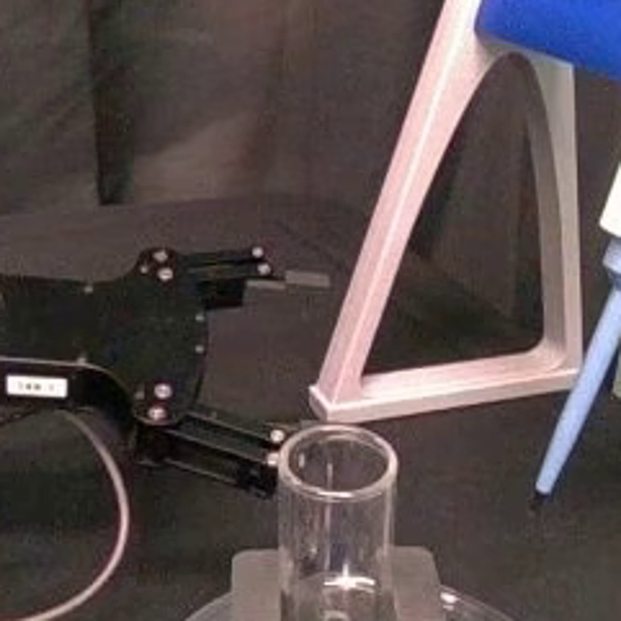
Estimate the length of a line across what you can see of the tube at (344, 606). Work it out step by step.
Actual size ~ 1.5 cm
Edges: (282, 606), (390, 606)
Size in pixels = 390 - 282 = 108 px
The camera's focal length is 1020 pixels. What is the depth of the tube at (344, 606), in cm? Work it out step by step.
Depth = focal length * actual size / size in pixels = 1020 * 1.5 / 108 = 14.2 cm
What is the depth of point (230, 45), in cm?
81.7
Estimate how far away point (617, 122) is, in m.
0.826
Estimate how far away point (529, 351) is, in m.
0.621
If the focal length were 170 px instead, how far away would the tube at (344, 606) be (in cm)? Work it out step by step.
Depth = focal length * actual size / size in pixels = 170 * 1.5 / 108 = 2.4 cm
